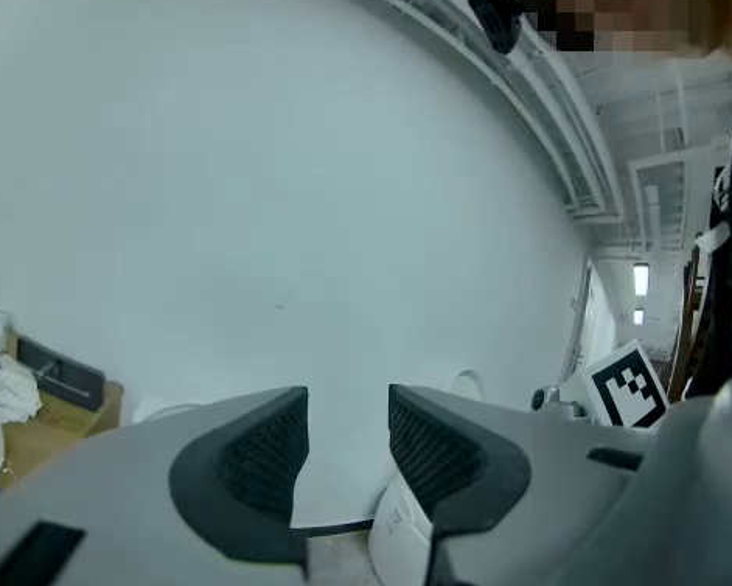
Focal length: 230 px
How distant is pixel 229,219 from pixel 529,345?
[a] 427.6cm
[b] 201.0cm
[b] 201.0cm
What's the range from the camera to pixel 563,334?
[a] 203.1cm
[b] 116.6cm
[a] 203.1cm
Compute the depth of pixel 240,359 in camera coordinates.
[a] 131.2cm
[b] 67.1cm
[c] 256.6cm
[b] 67.1cm
the depth at pixel 146,193?
[a] 96.2cm
[b] 49.1cm
[c] 188.3cm
[d] 25.1cm
[b] 49.1cm
Please report the distance between the lens and pixel 376,474.
[a] 274.1cm
[b] 98.3cm
[c] 164.2cm
[b] 98.3cm
pixel 529,345 further from lens than pixel 210,229
[a] Yes
[b] No
[a] Yes
What is the distance between the camera and pixel 229,219?
[a] 128.4cm
[b] 62.2cm
[b] 62.2cm
